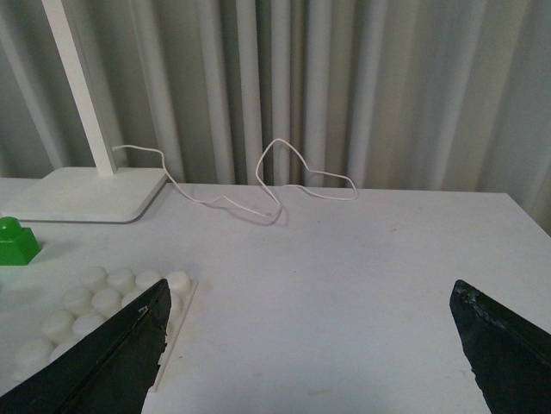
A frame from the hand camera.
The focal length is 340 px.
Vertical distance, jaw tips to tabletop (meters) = 0.202
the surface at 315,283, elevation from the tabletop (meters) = 0.000
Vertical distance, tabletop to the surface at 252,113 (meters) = 0.121
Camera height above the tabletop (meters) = 0.274
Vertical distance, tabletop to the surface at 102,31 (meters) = 0.239
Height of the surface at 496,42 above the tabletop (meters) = 0.223
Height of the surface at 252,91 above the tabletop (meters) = 0.155
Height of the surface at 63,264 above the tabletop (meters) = 0.000
